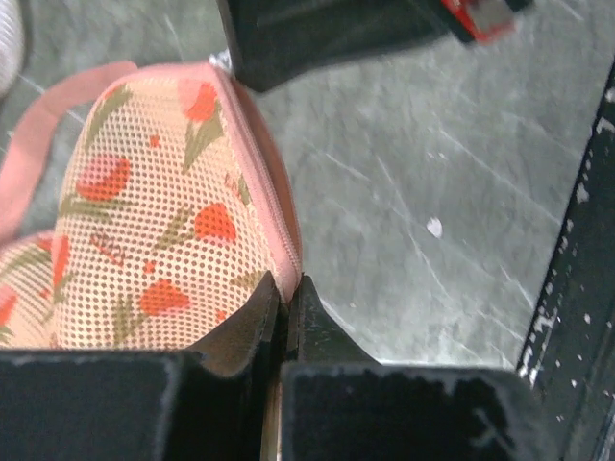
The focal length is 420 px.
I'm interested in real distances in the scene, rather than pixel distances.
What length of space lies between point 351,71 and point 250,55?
5.19 inches

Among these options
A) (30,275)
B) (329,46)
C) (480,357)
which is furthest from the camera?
(480,357)

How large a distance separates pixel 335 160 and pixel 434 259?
8.6 cm

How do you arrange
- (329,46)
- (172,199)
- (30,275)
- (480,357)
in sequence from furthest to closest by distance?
1. (480,357)
2. (30,275)
3. (172,199)
4. (329,46)

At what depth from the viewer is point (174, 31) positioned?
25.3cm

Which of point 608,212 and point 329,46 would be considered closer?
point 329,46

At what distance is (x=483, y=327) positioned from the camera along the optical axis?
25.5cm

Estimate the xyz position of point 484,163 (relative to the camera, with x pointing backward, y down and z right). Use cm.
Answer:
(-24.8, -4.0, 10.7)

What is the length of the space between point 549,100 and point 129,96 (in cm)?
22.9

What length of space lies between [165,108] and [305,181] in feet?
0.351

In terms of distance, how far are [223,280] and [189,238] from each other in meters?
0.022

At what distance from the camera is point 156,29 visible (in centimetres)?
25.4

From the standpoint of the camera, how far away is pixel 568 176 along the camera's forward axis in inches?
9.67

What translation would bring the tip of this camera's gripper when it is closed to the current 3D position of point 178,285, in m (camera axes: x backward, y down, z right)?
(-0.024, 0.005, -0.048)

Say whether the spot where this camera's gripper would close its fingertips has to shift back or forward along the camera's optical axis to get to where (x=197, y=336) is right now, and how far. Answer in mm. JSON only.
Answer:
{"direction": "forward", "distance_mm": 25}

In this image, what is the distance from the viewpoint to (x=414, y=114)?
0.248 m

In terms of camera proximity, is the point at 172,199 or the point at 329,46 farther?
the point at 172,199

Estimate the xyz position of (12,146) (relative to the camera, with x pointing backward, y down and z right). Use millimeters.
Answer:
(-264, -54, -190)

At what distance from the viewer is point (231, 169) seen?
15.8cm

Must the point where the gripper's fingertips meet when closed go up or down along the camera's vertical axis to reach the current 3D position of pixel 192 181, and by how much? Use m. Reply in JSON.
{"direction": "up", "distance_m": 0.038}

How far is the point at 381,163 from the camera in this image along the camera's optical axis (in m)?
0.252

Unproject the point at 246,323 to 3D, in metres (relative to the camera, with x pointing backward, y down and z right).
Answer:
(-0.095, 0.021, -0.014)

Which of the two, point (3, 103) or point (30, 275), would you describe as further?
point (3, 103)

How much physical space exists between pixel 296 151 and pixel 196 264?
0.111 m

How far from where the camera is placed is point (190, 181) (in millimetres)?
170

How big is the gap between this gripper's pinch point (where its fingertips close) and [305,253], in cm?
10.9

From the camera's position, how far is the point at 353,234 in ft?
0.840
